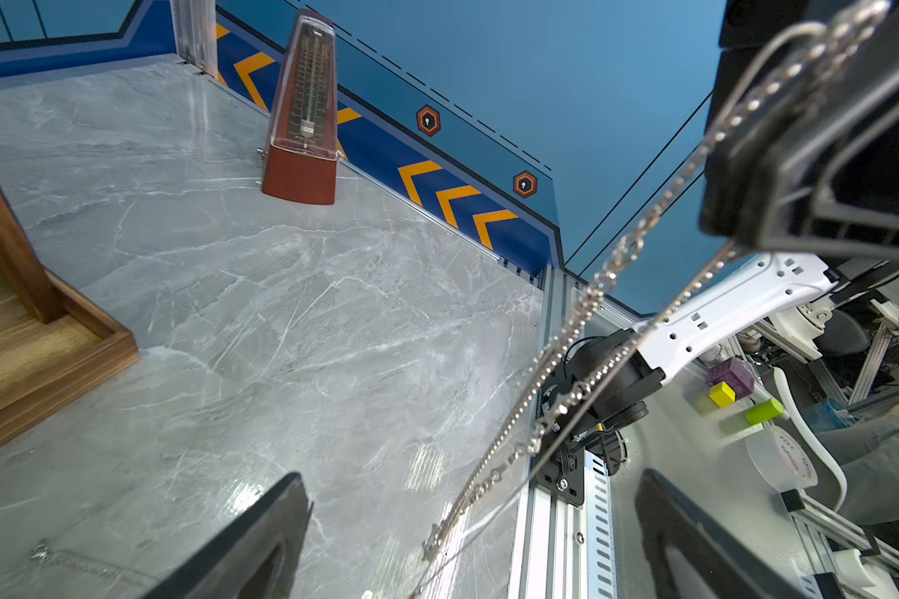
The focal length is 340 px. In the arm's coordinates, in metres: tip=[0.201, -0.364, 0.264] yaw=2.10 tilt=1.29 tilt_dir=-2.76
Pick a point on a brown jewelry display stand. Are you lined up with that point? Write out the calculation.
Brown jewelry display stand: pixel (86, 335)
Where the gripper would land, going straight down: (326, 597)
Error right in the picture ≈ -0.234 m
Error up in the picture ≈ 0.146 m
Picture right, in the arm's axes = (cos(yaw), sin(yaw)) = (cos(2.10), sin(2.10)) = (-0.505, 0.863)
Picture up, in the arm's axes = (-sin(yaw), cos(yaw)) = (-0.863, -0.505)
Move = error right · picture right + error up · picture up = -0.234 · (-0.505, 0.863) + 0.146 · (-0.863, -0.505) = (-0.008, -0.276) m
Goal = tip + move = (0.201, -0.364) + (-0.008, -0.276) = (0.193, -0.640) m
Distance to move = √((-0.008)² + (-0.276)²) = 0.276 m
Lined up (within 0.02 m)? 0.276 ≥ 0.02, so no
